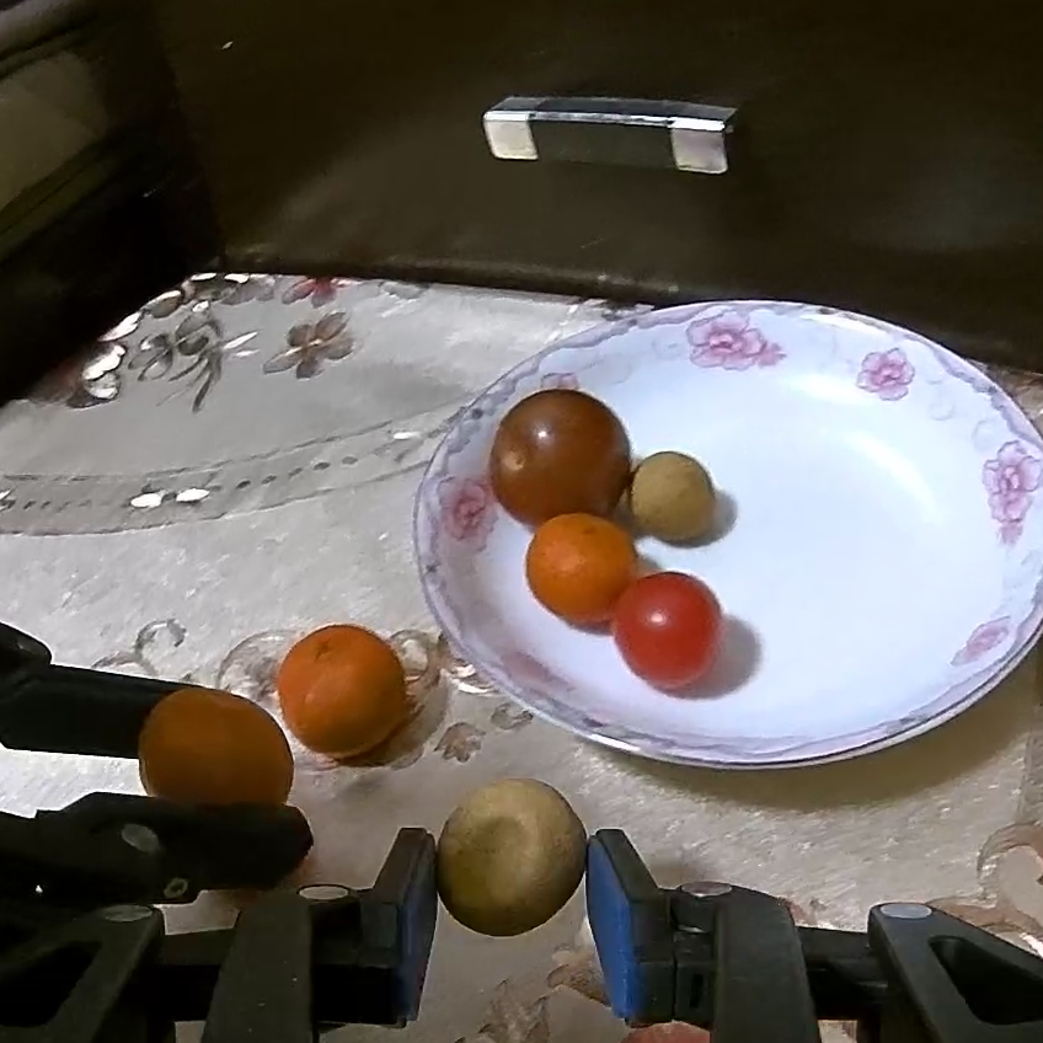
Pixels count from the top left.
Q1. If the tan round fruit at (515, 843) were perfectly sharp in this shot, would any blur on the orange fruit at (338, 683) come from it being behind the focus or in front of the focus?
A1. behind the focus

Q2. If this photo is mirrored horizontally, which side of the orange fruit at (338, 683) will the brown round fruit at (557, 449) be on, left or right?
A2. left

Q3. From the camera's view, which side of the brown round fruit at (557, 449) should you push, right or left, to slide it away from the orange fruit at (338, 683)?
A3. left

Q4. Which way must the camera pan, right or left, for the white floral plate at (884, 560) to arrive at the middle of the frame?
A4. right

